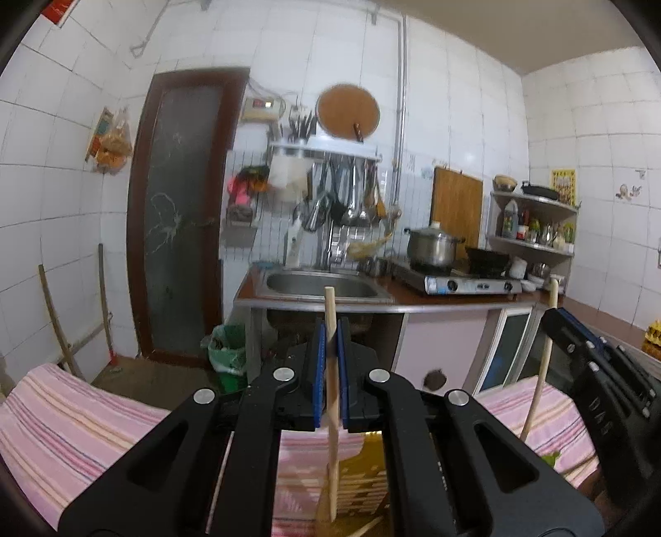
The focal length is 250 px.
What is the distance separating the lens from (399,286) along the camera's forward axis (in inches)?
46.76

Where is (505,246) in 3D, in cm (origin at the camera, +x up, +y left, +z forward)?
(13.2, -132.9, 161.5)

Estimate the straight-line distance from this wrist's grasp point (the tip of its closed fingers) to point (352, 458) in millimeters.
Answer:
108

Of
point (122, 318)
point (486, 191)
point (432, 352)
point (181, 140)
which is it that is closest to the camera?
point (432, 352)

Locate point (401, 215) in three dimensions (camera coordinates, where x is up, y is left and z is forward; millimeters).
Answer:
(282, -417, 1449)

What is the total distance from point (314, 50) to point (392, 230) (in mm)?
1226

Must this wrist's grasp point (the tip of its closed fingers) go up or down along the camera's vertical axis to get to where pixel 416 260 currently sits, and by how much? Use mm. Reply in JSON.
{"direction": "up", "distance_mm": 48}

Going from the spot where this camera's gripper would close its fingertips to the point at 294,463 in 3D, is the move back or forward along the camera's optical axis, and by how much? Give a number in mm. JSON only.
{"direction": "forward", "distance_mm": 109}

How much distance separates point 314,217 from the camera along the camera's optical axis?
1.211 metres

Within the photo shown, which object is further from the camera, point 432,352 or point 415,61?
point 415,61

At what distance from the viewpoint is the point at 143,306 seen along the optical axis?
1278 mm

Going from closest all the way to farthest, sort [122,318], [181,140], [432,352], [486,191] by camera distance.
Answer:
1. [432,352]
2. [181,140]
3. [122,318]
4. [486,191]

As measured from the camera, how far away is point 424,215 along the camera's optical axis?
1.488 meters

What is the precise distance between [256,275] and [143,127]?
3.840 ft

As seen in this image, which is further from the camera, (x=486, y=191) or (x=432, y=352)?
(x=486, y=191)

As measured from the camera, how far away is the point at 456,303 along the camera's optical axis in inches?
38.48

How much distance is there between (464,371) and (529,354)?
17.67 inches

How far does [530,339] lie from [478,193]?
3.370 feet

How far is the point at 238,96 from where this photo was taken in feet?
3.729

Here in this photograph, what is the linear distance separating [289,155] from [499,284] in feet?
4.052

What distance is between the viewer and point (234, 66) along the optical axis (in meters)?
1.082

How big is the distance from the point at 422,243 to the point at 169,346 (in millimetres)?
1626

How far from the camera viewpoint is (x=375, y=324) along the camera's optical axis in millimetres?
1067

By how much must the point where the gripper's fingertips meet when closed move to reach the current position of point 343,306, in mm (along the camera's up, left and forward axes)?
(-111, -45, 732)

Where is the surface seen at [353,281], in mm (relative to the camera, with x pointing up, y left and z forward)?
(-81, -106, 1200)

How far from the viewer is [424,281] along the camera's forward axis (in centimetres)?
100.5

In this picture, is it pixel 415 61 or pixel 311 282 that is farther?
pixel 415 61
